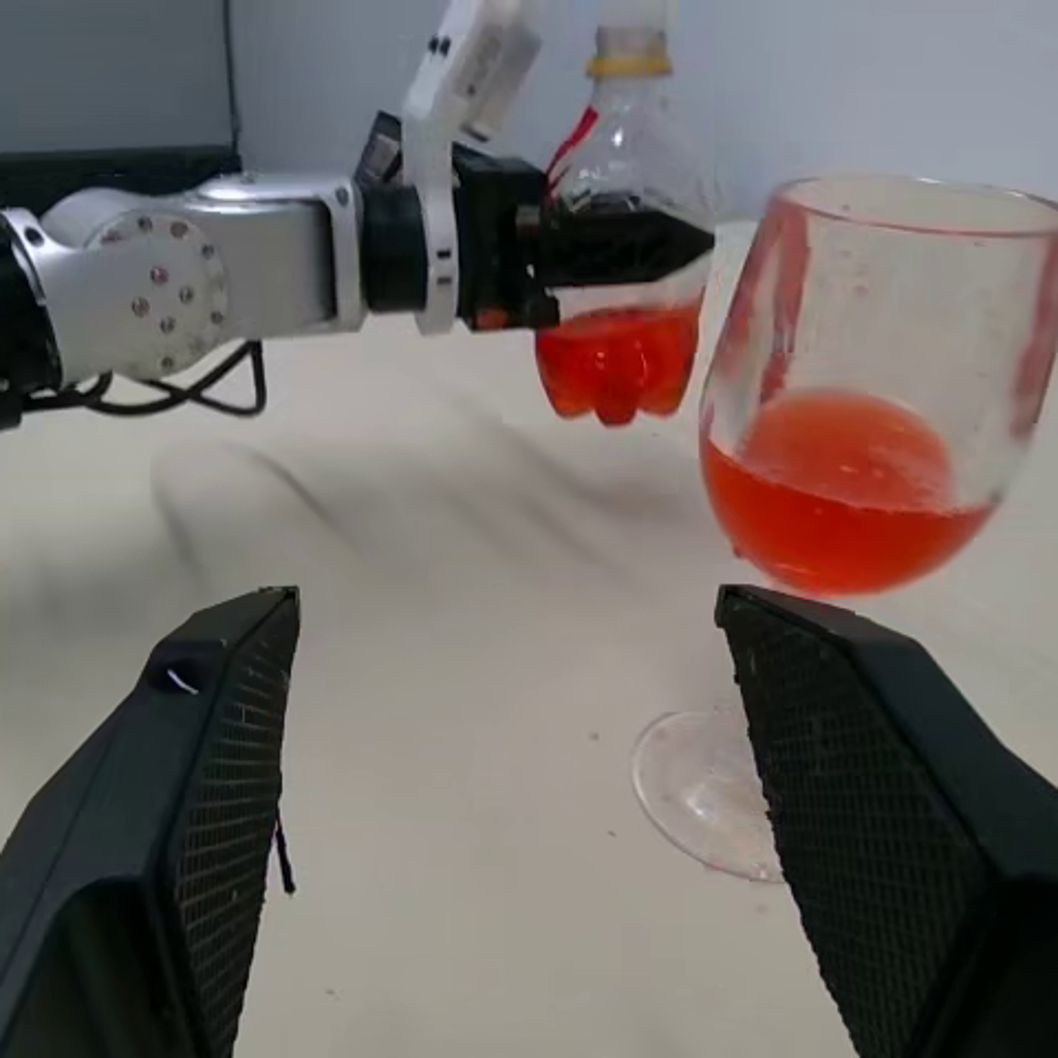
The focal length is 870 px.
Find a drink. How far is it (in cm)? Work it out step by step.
Location: (836, 494)
Opposite edges: (736, 548), (940, 438)
Apparent size = √((940 − 736)² + (548 − 438)²) = 232 px
True size ≈ 4.9 cm
Distance = focal length × true size / apparent size = 870 × 4.9 / 232 = 18.4 cm
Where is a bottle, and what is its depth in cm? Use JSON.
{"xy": [620, 351], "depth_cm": 33.6}
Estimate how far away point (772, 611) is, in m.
0.094
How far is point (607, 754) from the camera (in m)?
0.261
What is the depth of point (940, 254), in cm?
15.8
